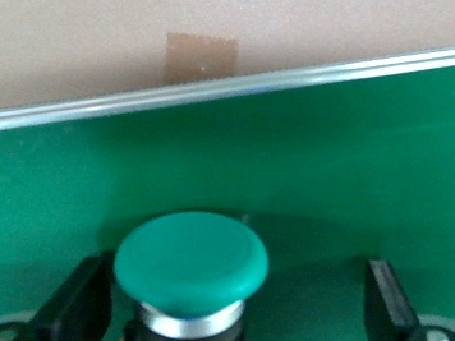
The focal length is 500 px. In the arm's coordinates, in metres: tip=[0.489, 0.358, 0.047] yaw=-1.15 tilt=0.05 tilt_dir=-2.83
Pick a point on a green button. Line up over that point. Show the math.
Green button: at (187, 265)
Spot straight below the gripper: (241, 277)
Error right in the image ≈ -0.011 m
Error up in the image ≈ 0.025 m
Image right, in the arm's axes = (cos(yaw), sin(yaw)) = (cos(-1.15), sin(-1.15)) = (0.408, -0.913)
Image up, in the arm's axes = (-sin(yaw), cos(yaw)) = (0.913, 0.408)
Move = error right · image right + error up · image up = -0.011 · (0.408, -0.913) + 0.025 · (0.913, 0.408) = (0.018, 0.020) m
Target = tip + move = (0.489, 0.358) + (0.018, 0.020) = (0.507, 0.378) m
Distance to move = √(0.018² + 0.020²) = 0.027 m
Lined up before the move (within 0.02 m)? 0.027 ≥ 0.02, so no
